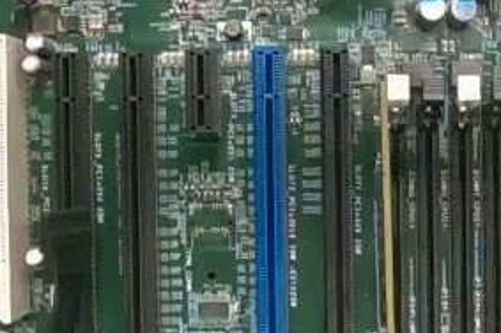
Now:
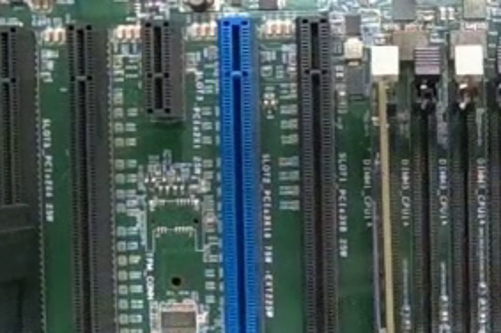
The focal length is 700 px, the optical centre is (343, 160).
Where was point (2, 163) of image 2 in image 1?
[62, 172]
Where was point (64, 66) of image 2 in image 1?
[116, 87]
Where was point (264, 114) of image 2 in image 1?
[290, 130]
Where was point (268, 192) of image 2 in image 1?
[293, 198]
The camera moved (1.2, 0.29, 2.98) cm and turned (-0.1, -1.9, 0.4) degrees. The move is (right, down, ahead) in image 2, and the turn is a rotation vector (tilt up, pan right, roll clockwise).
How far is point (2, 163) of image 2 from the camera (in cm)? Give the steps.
Same point in image 1: (62, 172)
Lens distortion: small
With the camera's turn undone = (62, 172) rotated by (0.1, 1.9, -0.4) degrees = (89, 172)
Parallax in x = 89 − 2 = 87 px
Pixels from centre = 89 − 343 = -254 px
Depth = (focal length × move right − pixels from centre × move ahead) / parallax = (700 × 1.2 − (-254) × 2.98) / 87 = (840 − (-756.92)) / 87 = 1596.92 / 87 = 18.4 cm
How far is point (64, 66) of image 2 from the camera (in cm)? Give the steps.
Same point in image 1: (116, 87)
Lens distortion: small
With the camera's turn undone = (116, 87) rotated by (0.1, 1.9, -0.4) degrees = (141, 88)
Parallax in x = 141 − 64 = 77 px
Pixels from centre = 141 − 343 = -202 px
Depth = (focal length × move right − pixels from centre × move ahead) / parallax = (700 × 1.2 − (-202) × 2.98) / 77 = (840 − (-601.96)) / 77 = 1441.96 / 77 = 18.7 cm
